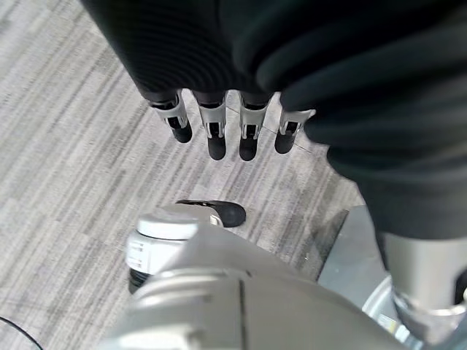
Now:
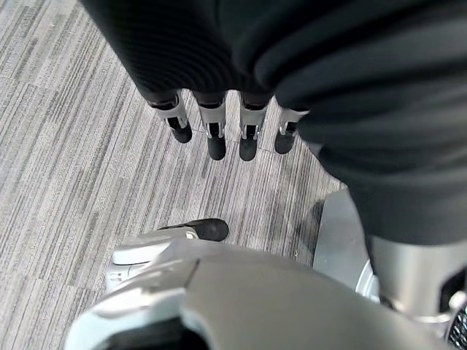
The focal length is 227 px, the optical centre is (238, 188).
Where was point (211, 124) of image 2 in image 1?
on the gripper
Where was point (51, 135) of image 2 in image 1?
[96, 86]
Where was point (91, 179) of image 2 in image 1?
[125, 136]
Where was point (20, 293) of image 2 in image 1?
[35, 230]
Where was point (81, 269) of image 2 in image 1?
[98, 221]
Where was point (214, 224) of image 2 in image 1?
[233, 209]
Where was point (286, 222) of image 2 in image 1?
[304, 224]
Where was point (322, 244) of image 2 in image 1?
[336, 254]
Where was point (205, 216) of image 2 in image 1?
[225, 199]
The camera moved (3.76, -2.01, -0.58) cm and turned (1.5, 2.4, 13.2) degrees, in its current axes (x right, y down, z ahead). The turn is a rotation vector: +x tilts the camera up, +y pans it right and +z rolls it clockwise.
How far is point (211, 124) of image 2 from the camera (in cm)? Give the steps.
Match in image 1: it moves with the camera, so can't triangulate
Depth by eye ≈ 15.5 cm
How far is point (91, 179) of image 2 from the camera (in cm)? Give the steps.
Match in image 1: (125, 136)
Lens distortion: small
With the camera's turn undone = (125, 136) rotated by (-1.5, -2.4, -13.2) degrees = (105, 170)
Parallax in x = 105 − 91 = 14 px
Pixels from centre = 105 − 238 = -133 px
Depth = (focal length × move right − pixels from centre × move ahead) ÷ parallax = (227 × 3.76 − (-133) × (-0.58)) ÷ 14 = (853.52 − 77.14) ÷ 14 = 776.38 ÷ 14 = 55.5 cm
